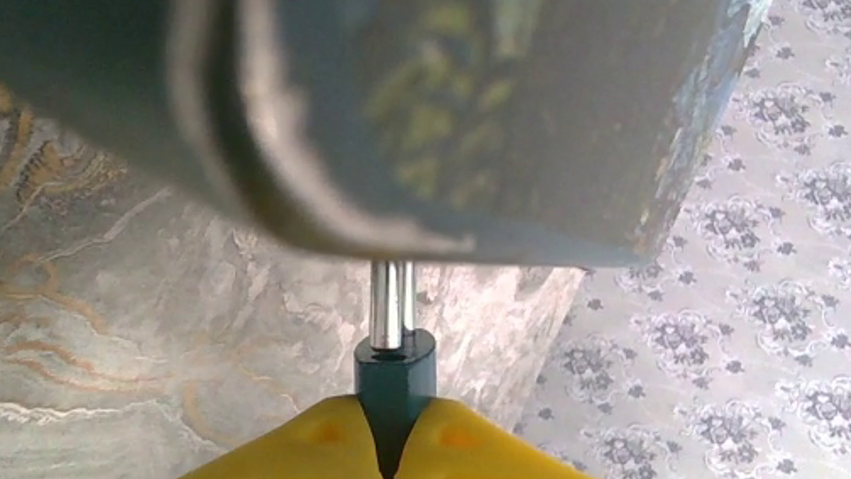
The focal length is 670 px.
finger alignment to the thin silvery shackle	0 mm to the right, then 20 mm up
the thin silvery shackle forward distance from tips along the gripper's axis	6 mm
